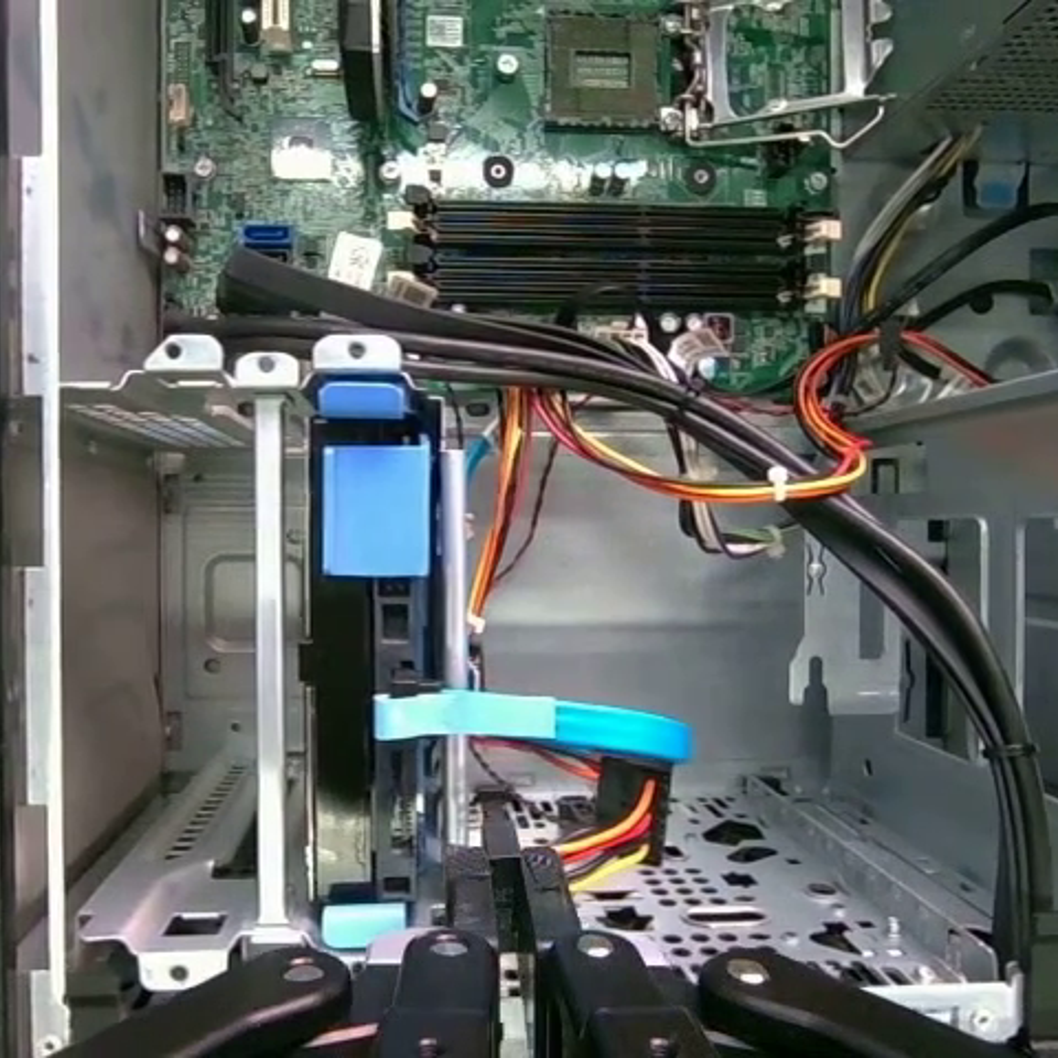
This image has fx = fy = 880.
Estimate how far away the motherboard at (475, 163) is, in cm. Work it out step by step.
Real span ≈ 23.7 cm
Opposite edges: (165, 119), (824, 214)
Span in pixels = sqrt((824 - 165)^2 + (214 - 119)^2) = 666 px
Depth = focal length * real span / span in pixels = 880 * 23.7 / 666 = 31.3 cm
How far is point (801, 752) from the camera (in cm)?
33.9
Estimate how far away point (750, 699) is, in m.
0.339
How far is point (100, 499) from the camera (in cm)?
25.4
